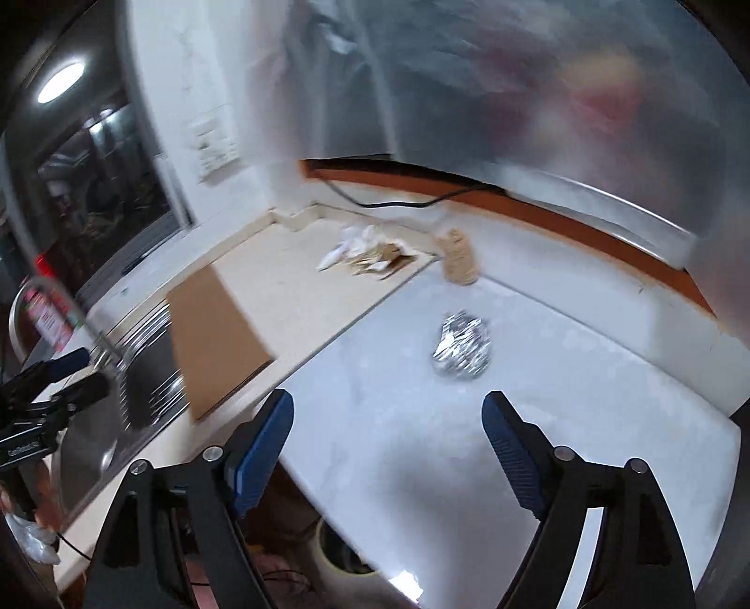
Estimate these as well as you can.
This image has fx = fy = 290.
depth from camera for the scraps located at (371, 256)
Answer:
around 18.9 in
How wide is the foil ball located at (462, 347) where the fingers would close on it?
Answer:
around 2.7 in
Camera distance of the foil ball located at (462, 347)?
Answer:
around 13.8 in
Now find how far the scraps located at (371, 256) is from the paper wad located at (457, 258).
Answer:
around 6.0 in
